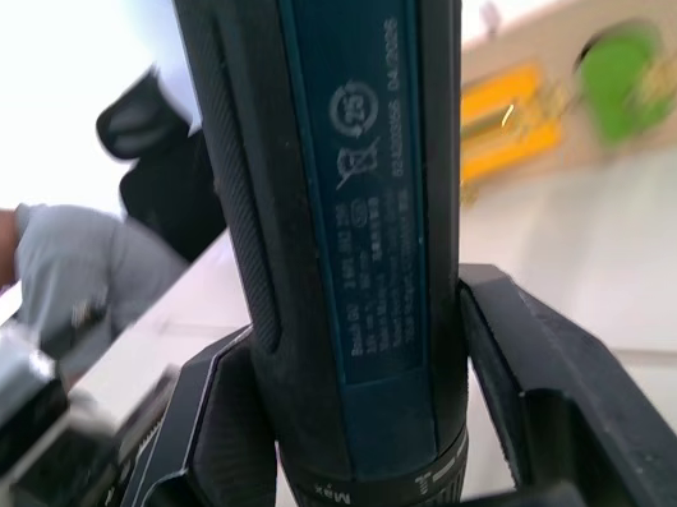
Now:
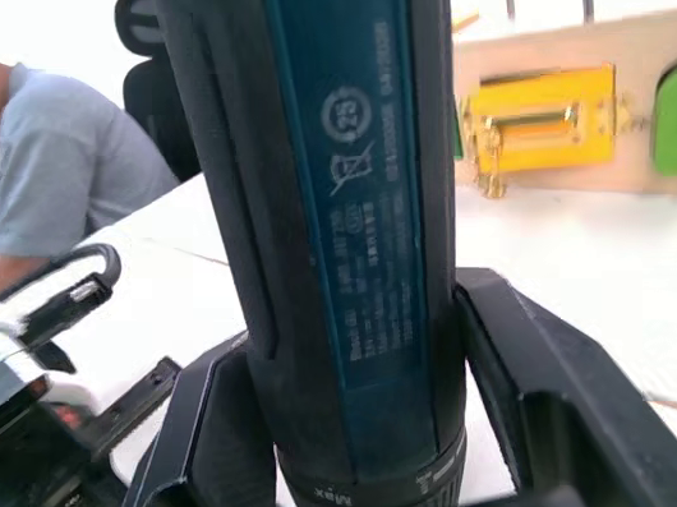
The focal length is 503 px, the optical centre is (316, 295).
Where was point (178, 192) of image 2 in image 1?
[189, 275]
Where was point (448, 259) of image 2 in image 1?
on the gripper
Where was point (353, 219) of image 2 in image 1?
moved
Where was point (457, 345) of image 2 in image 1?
on the gripper
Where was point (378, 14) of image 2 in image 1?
on the gripper
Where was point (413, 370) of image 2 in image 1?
on the gripper
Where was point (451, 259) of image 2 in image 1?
on the gripper
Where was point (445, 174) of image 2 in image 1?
on the gripper
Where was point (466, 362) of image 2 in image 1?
on the gripper
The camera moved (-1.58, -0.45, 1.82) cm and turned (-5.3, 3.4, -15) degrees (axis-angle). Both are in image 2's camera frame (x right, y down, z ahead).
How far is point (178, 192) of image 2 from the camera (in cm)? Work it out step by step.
In image 1: (189, 275)
Lens distortion: small
Corrected for the turn = (189, 275) rotated by (5.3, -3.4, 15) degrees = (171, 191)
Disparity in x = 171 - 178 = -7 px, too small to triangulate
Depth by eye ~ 57.9 cm
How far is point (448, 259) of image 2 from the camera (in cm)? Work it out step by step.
In image 1: it moves with the camera, so can't triangulate
Depth by eye ~ 7.0 cm
